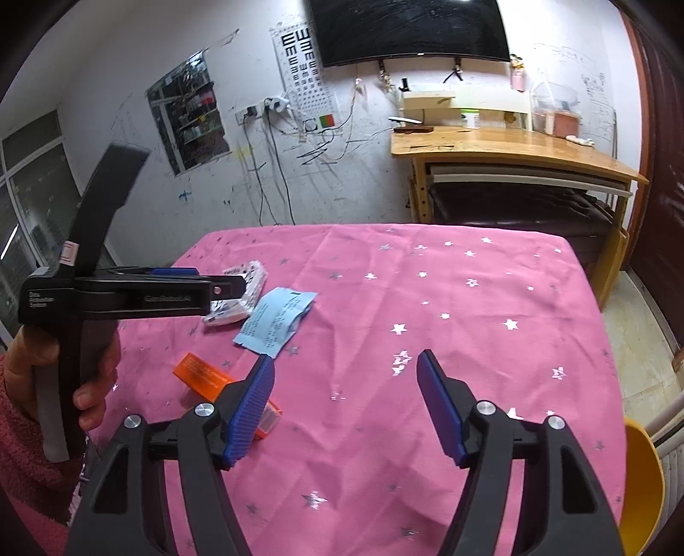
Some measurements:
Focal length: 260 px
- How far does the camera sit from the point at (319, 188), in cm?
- 148.8 cm
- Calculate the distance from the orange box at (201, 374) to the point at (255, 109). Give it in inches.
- 61.3 in
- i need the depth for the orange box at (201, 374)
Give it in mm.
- 167 mm
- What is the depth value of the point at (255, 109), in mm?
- 1184 mm
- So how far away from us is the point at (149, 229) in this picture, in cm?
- 192.7 cm
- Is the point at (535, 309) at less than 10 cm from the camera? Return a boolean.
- false
